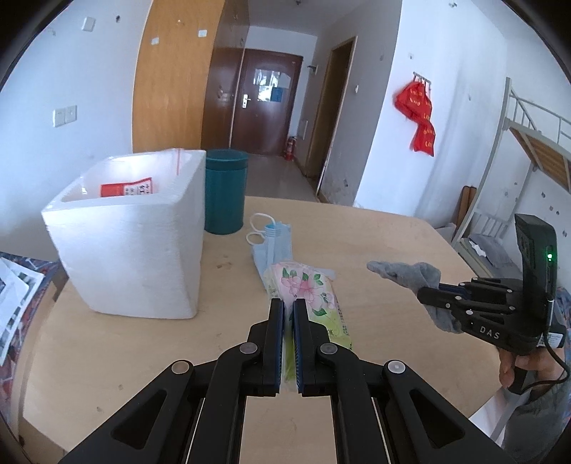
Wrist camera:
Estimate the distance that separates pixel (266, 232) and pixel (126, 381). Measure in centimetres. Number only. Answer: 25.7
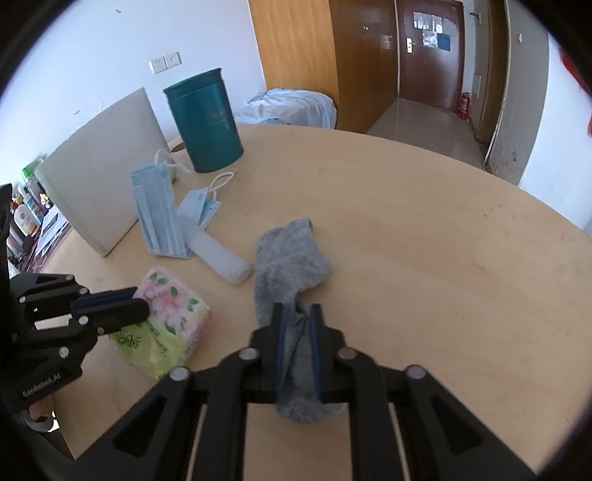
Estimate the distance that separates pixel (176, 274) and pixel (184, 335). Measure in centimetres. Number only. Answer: 8.0
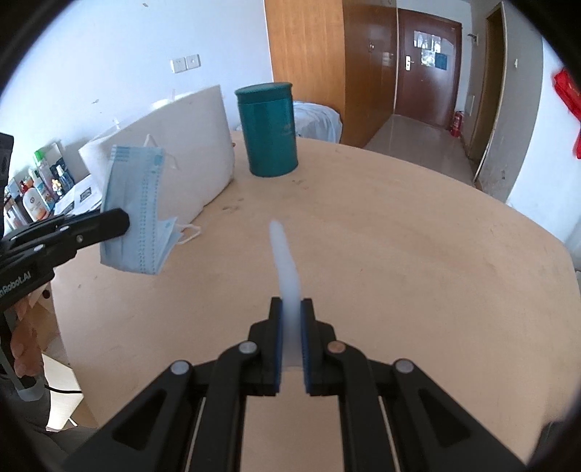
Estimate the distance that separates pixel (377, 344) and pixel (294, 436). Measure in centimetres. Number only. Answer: 10.1
